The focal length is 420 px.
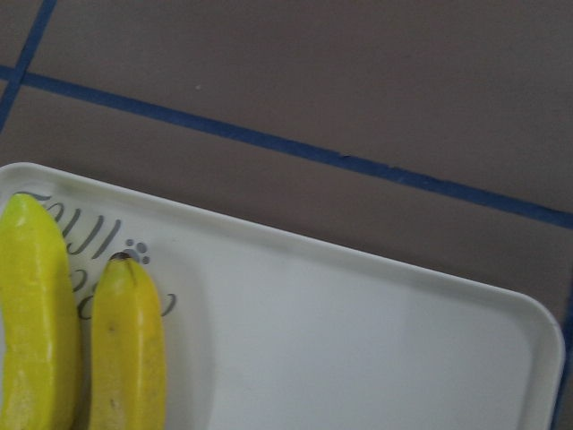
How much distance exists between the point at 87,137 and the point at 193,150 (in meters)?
0.07

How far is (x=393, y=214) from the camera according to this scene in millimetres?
269

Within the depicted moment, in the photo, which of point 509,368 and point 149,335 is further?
point 509,368

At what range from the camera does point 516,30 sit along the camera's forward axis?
0.934 ft

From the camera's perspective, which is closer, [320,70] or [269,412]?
[269,412]

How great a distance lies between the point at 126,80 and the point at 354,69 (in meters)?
0.16

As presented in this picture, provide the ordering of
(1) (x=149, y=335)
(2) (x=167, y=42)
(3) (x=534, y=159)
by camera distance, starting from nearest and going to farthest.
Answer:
(1) (x=149, y=335) → (3) (x=534, y=159) → (2) (x=167, y=42)

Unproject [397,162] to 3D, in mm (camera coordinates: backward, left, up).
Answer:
(-274, -73, 36)

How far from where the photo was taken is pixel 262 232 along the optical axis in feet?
0.87

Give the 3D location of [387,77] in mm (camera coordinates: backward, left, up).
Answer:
(-283, -68, 95)

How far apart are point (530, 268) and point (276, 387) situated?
17.5 centimetres

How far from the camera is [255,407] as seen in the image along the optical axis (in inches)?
9.90

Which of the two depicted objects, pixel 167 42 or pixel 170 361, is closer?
pixel 170 361

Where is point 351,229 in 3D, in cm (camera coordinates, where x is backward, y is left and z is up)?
(-26.8, -4.1, -0.8)

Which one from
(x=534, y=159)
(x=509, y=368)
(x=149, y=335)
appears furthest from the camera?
(x=534, y=159)

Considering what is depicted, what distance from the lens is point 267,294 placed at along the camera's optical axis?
10.30 inches

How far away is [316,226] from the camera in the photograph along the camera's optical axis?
26.9 cm

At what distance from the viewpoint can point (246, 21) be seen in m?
0.29

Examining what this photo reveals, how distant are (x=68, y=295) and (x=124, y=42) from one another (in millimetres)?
176

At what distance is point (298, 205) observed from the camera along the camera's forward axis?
272 mm

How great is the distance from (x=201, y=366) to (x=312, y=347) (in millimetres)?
69

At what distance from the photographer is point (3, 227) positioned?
24.4cm

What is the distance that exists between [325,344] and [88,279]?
156 mm
